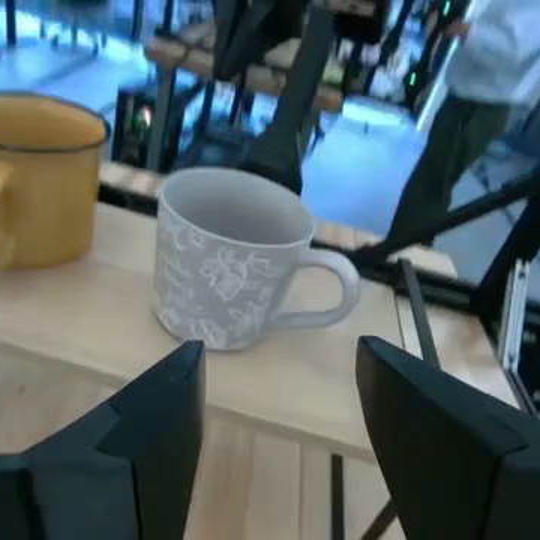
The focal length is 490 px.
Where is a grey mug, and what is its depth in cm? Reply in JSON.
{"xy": [239, 255], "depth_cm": 27.3}
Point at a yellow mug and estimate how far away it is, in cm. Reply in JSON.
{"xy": [18, 176], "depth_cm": 30.0}
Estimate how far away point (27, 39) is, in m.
4.30
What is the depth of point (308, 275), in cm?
43.6
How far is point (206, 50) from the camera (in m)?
1.92
